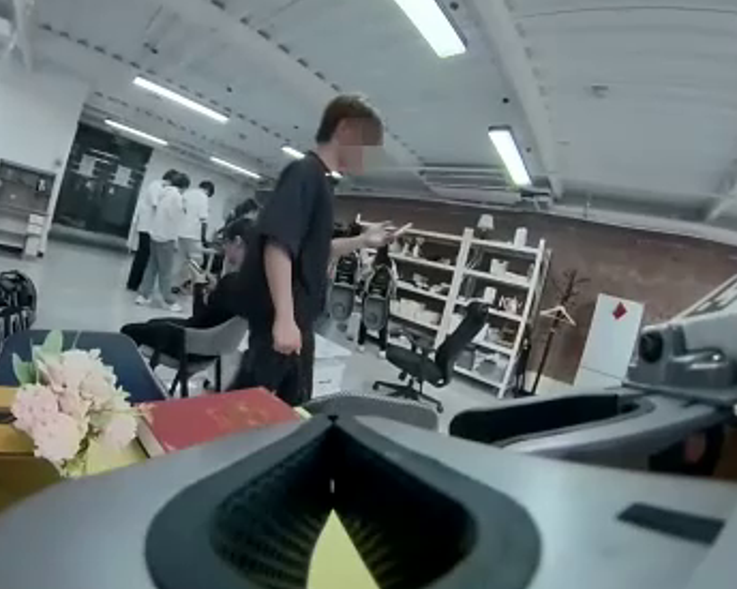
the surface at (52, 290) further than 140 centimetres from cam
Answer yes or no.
Yes
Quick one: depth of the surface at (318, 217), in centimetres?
It's about 103.6 centimetres away.
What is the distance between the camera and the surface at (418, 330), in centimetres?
The depth is 468.6 centimetres.
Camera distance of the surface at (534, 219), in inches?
It's roughly 166.6 inches from the lens.
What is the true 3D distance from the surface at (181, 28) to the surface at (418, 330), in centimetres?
Approximately 462.2 centimetres.
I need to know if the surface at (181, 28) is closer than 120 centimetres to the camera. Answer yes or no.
No
